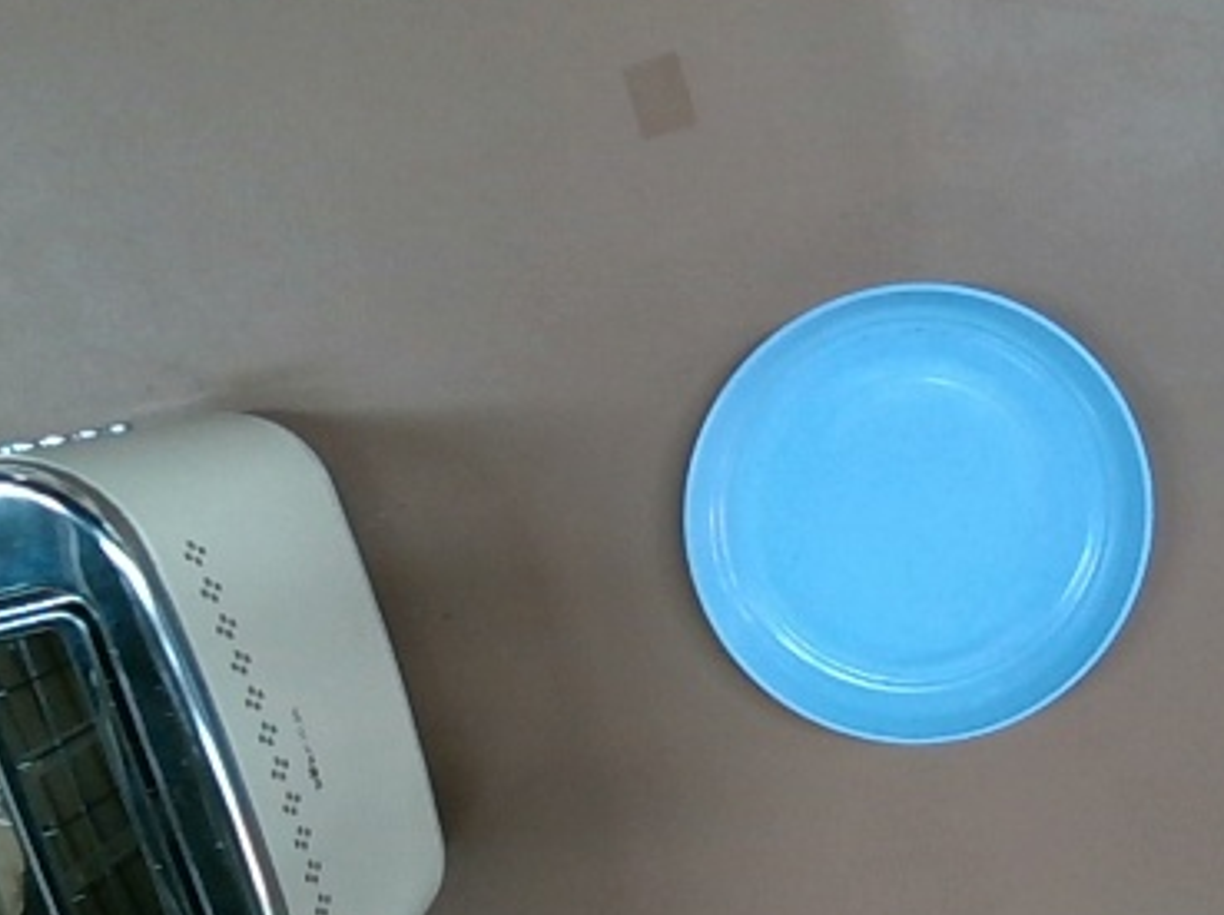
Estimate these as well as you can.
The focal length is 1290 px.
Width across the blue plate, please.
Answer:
Roughly 7.9 in.
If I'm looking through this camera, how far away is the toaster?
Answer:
The depth is 15.6 in.
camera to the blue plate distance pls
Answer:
Roughly 22.0 in.
